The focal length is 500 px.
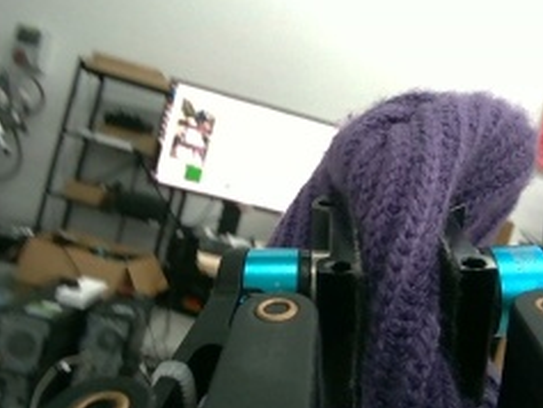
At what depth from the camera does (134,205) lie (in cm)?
306.2

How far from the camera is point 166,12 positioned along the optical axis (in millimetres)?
3215

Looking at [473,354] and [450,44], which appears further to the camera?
[450,44]

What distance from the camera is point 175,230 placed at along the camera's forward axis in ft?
10.381

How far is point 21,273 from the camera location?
2541mm

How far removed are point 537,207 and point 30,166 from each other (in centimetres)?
318.8

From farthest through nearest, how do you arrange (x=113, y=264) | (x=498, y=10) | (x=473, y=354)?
(x=498, y=10) → (x=113, y=264) → (x=473, y=354)

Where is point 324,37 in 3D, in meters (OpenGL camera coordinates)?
(0.338, 1.042, -3.117)

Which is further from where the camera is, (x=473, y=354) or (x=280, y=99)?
(x=280, y=99)

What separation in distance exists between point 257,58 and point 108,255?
4.851ft

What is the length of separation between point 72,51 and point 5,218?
112.0cm

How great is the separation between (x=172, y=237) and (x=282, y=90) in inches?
44.30

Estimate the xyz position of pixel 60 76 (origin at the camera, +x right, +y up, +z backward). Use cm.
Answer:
(-130.1, 79.5, -329.8)

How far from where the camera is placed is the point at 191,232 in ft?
9.535

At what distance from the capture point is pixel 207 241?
65.65 inches

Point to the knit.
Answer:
(413,283)

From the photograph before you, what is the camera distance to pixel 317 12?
10.211ft

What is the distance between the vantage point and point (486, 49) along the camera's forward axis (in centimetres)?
303.6
